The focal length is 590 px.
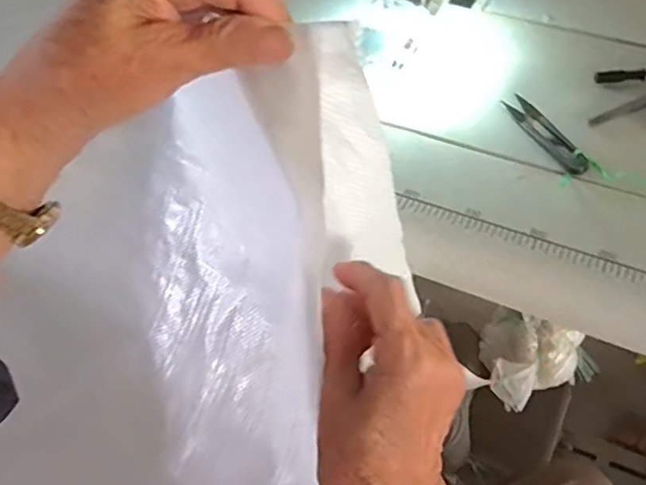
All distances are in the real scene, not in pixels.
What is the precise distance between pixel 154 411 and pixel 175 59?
0.917 feet

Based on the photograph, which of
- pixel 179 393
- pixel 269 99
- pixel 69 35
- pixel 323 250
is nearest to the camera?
pixel 69 35

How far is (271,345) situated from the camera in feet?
1.287

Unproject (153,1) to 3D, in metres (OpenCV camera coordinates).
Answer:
(-0.064, -0.092, 0.242)

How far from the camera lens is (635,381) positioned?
0.956 m

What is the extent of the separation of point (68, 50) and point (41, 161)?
55 millimetres

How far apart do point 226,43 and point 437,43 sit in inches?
13.02

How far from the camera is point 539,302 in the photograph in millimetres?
405

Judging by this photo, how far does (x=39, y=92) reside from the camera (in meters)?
0.248

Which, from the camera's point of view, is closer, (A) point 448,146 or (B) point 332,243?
(B) point 332,243

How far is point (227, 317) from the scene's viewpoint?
1.378 ft

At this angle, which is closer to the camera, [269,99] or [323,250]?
[269,99]

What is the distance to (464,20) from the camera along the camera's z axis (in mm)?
539

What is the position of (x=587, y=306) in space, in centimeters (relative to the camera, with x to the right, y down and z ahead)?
(18.3, 4.4, 39.1)

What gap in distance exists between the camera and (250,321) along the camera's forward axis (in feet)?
1.332

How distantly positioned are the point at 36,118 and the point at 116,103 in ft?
0.099

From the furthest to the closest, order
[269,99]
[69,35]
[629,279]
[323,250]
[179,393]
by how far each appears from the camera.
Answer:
1. [179,393]
2. [629,279]
3. [323,250]
4. [269,99]
5. [69,35]

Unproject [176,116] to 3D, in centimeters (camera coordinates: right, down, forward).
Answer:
(-10.7, -9.4, 46.6)

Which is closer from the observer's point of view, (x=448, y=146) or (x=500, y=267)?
(x=500, y=267)

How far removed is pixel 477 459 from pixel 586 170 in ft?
2.040

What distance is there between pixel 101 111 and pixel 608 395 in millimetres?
969

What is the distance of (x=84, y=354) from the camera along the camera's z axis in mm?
466

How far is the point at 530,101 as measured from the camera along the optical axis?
479mm
